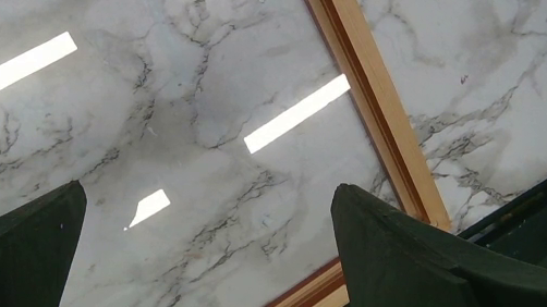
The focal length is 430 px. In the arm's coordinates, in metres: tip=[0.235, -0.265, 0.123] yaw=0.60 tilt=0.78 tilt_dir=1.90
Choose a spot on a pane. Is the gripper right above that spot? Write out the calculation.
Pane: at (207, 221)
Going straight down, the gripper lands at: (172, 152)
Gap right in the picture ≈ 0.021 m
Gap up in the picture ≈ -0.045 m
Picture right, in the arm's axes = (cos(yaw), sin(yaw)) = (cos(0.60), sin(0.60)) = (0.825, 0.565)
Picture up, in the arm's axes = (-sin(yaw), cos(yaw)) = (-0.565, 0.825)
Move = gap right · picture right + gap up · picture up = 0.021 · (0.825, 0.565) + (-0.045) · (-0.565, 0.825) = (0.043, -0.025) m
Target = tip + move = (0.235, -0.265) + (0.043, -0.025) = (0.278, -0.290) m
Distance to move = √(0.043² + (-0.025)²) = 0.050 m
Lined up (within 0.02 m)? 0.050 ≥ 0.02, so no
